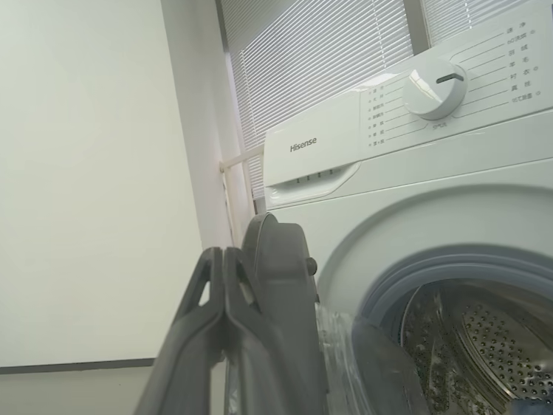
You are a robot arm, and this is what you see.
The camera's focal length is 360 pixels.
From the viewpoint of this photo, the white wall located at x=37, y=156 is 1.60 m away.
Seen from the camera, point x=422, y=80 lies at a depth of 0.39 m.
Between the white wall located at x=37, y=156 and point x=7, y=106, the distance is 0.30 m.
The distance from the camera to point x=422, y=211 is 0.40 m.
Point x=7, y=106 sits 1.58 m from the camera.
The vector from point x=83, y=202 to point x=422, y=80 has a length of 1.65 m.
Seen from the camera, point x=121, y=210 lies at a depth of 1.60 m.
